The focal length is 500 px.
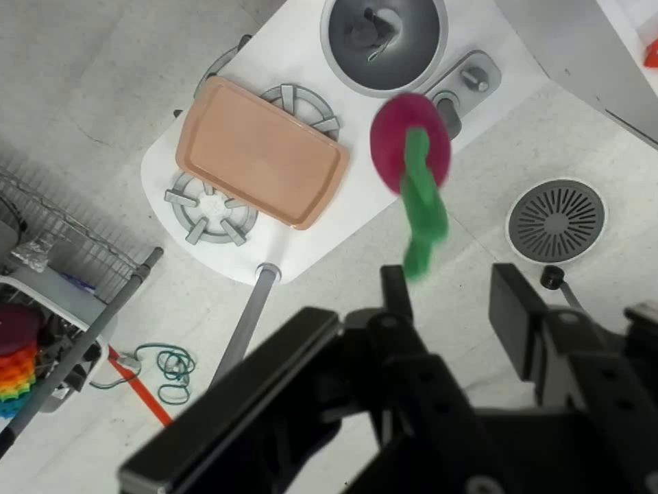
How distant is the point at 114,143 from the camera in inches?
48.99

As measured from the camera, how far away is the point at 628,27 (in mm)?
271

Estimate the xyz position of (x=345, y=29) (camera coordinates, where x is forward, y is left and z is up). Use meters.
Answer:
(0.658, -0.022, 0.285)

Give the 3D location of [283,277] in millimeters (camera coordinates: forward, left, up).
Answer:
(833, 74, -50)

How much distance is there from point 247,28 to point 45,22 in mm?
446

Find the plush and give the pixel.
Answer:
[409, 140]

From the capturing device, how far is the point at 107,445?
68.84 inches

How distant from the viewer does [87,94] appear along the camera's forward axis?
1200 millimetres

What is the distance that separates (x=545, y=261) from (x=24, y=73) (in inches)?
50.90

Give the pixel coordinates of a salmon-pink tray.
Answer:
(262, 151)

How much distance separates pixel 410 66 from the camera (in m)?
0.660

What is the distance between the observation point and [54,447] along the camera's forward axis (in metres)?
1.781

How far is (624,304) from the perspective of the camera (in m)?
1.242

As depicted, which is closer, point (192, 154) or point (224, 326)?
point (192, 154)

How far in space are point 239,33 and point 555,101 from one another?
0.690 metres

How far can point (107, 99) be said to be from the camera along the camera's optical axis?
1.199 m

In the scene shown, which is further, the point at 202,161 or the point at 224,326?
the point at 224,326

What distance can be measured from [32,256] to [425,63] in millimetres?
1008

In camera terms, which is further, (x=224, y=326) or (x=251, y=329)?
(x=224, y=326)
